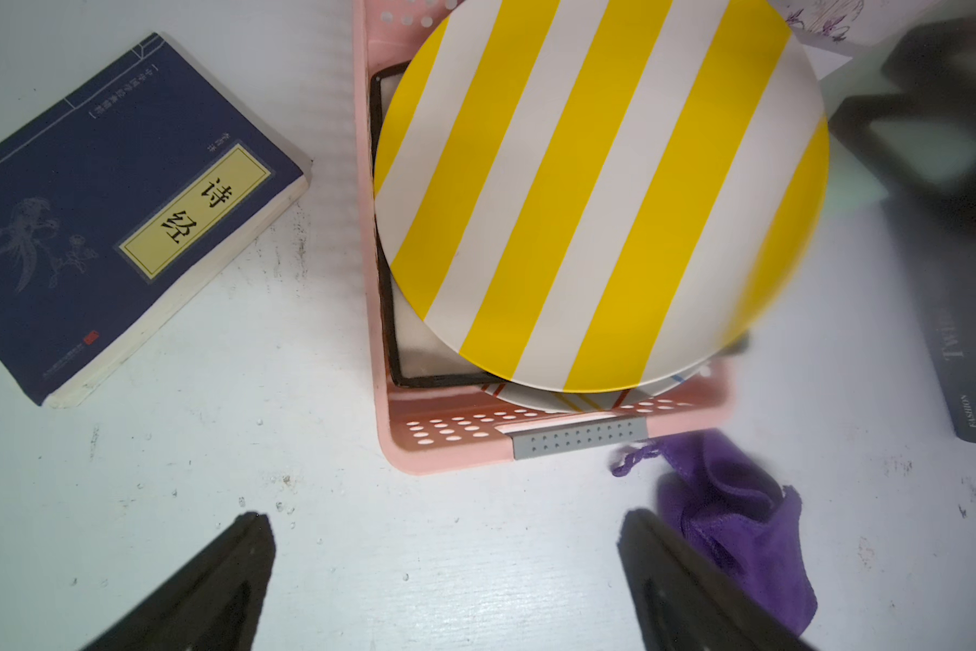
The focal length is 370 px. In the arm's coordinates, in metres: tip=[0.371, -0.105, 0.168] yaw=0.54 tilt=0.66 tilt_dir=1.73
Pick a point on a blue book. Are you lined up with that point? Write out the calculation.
Blue book: at (103, 215)
Where the gripper would land if lowered straight down: (404, 460)
Gap right in the image ≈ -0.169 m
Gap up in the image ≈ 0.126 m
Image right, in the arm's axes = (cos(yaw), sin(yaw)) = (cos(0.54), sin(0.54)) = (0.858, 0.514)
Image up, in the arm's axes = (-sin(yaw), cos(yaw)) = (-0.514, 0.858)
Move = gap right * image right + gap up * image up = -0.169 * (0.858, 0.514) + 0.126 * (-0.514, 0.858) = (-0.210, 0.021) m
Target = tip + move = (0.371, -0.105) + (-0.210, 0.021) = (0.161, -0.084) m
Length of the move = sqrt((-0.210)^2 + 0.021^2) = 0.211 m
Lined up (within 0.02 m)? 0.211 >= 0.02, so no
